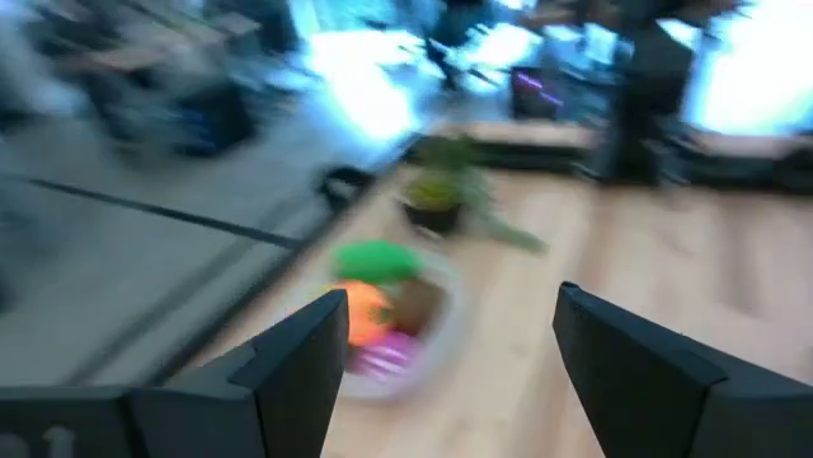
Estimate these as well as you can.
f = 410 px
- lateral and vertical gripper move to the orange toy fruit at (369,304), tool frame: left 2 in, then down 5 in
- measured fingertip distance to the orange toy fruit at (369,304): 10 in
